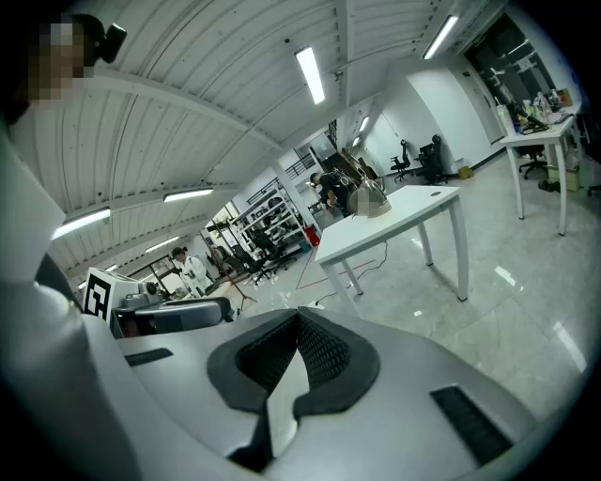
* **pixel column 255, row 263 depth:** 131.3 inches.
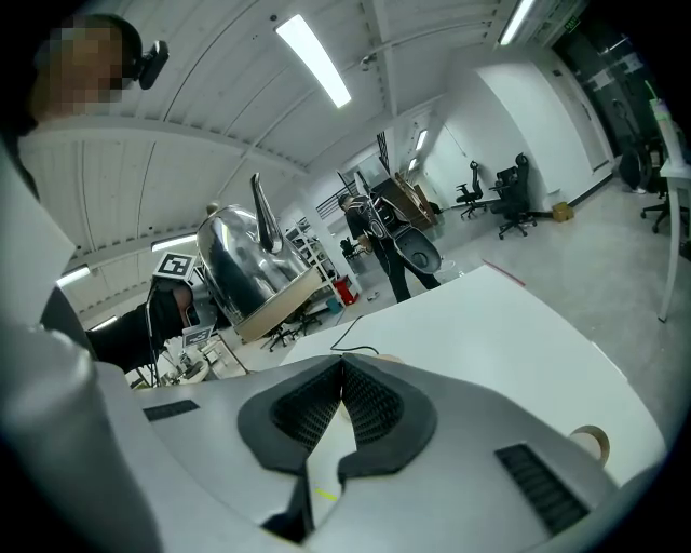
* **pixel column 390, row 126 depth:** 95.1 inches.
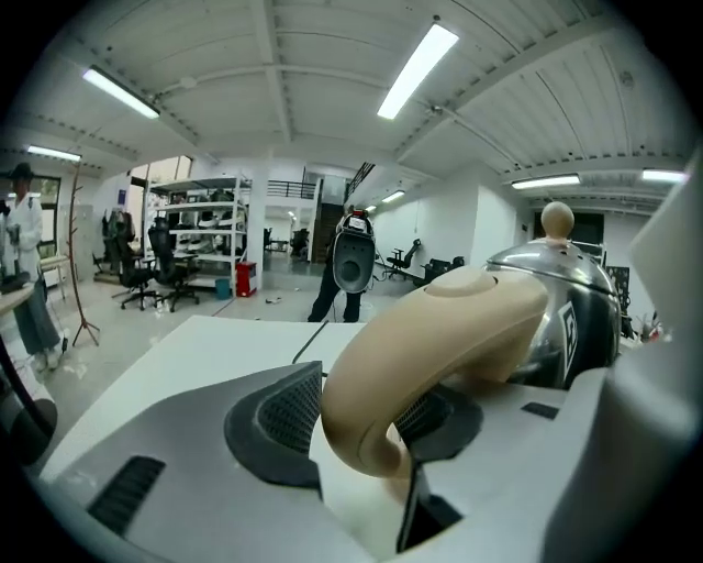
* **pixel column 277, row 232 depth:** 208.6 inches.
